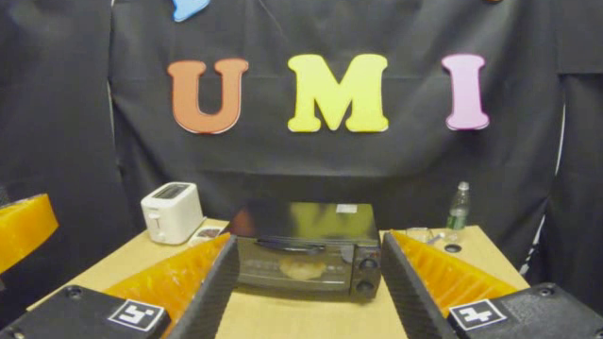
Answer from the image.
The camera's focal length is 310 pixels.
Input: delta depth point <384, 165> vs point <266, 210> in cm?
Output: 30.6 centimeters
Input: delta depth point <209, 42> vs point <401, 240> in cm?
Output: 84.3 centimeters
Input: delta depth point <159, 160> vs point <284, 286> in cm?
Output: 34.7 centimeters
